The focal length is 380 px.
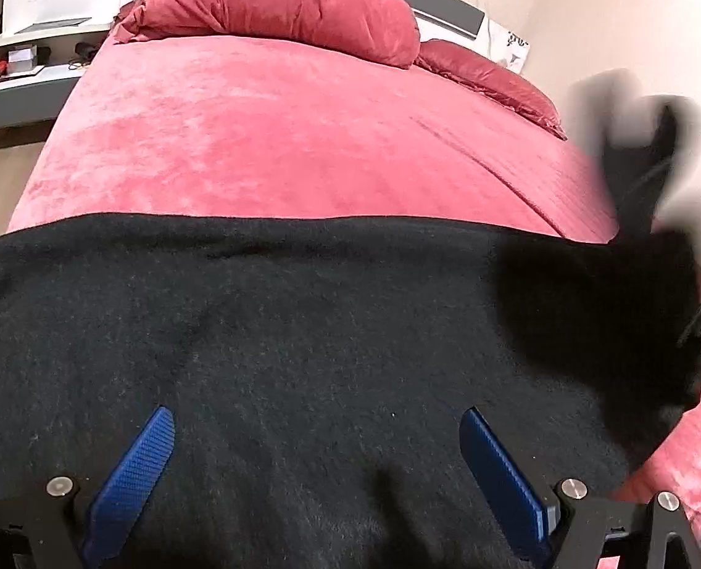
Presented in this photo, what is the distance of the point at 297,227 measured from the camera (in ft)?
0.74

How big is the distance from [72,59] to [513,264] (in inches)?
69.43

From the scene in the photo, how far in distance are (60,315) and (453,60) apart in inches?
63.39

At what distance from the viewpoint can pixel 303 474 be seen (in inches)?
5.17

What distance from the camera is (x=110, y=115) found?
1.119 feet

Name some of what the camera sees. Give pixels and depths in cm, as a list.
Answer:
- black garment [258, 351]: 17.3 cm
- bed [289, 141]: 37.6 cm

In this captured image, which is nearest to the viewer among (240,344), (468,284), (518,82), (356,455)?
(356,455)

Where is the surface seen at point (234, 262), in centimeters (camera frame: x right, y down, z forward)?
(-6.5, -1.3, 20.6)

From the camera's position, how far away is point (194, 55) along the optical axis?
0.57 meters

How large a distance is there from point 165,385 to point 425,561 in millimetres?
129

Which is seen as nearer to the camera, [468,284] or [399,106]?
[468,284]

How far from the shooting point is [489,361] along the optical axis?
20.8 centimetres

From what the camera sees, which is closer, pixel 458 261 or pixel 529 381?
pixel 529 381

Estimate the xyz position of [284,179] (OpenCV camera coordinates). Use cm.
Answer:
(-5.6, -9.0, 31.6)

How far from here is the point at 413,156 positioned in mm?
447

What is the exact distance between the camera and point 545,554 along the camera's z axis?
0.177 feet

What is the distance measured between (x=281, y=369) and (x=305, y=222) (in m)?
0.10

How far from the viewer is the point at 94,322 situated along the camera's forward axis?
14.8 cm
